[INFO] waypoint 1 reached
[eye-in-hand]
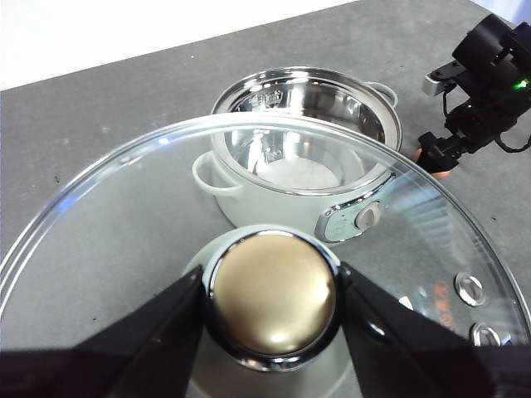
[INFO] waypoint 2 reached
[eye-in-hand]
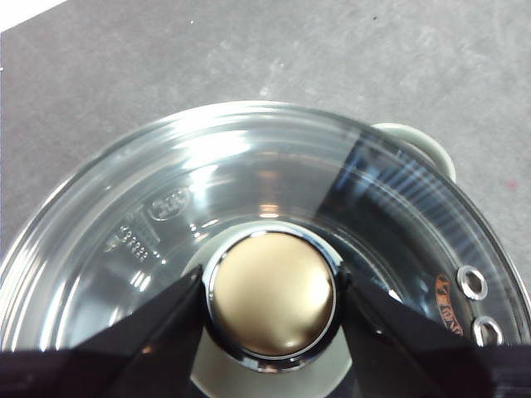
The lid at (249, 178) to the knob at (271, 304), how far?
138 millimeters
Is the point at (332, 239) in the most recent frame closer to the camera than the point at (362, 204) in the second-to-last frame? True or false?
True
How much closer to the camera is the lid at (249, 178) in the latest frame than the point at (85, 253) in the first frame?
266 millimeters
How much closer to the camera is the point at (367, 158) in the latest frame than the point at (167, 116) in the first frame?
451 millimeters
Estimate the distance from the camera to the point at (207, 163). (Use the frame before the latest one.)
456 millimeters
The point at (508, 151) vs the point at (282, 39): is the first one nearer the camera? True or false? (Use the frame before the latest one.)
True
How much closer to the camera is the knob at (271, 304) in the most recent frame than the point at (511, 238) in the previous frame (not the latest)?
426 millimeters
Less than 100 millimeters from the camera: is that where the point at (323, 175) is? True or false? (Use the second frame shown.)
False
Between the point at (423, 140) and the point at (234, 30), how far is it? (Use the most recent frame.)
309 millimeters
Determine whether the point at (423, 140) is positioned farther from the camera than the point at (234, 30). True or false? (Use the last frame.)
False
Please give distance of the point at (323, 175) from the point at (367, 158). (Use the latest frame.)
28 millimeters
